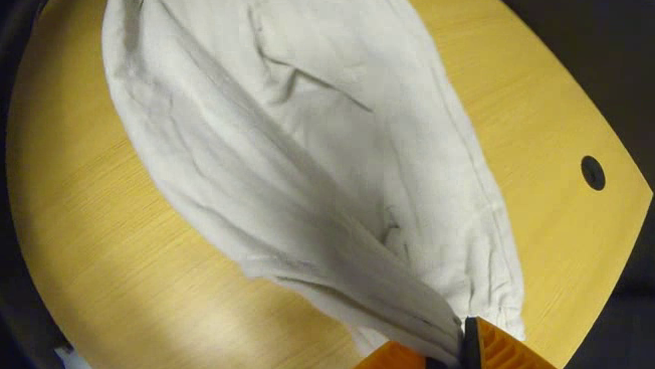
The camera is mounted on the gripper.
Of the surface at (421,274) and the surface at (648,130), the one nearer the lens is the surface at (421,274).
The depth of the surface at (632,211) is 28 cm.
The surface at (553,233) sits 25 cm from the camera.
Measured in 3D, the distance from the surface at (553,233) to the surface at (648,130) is 25 cm.
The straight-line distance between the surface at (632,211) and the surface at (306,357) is 43 cm.
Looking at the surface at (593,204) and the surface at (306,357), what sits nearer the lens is the surface at (306,357).
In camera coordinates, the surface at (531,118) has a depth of 30 cm.
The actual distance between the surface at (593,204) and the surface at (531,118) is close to 14 cm.
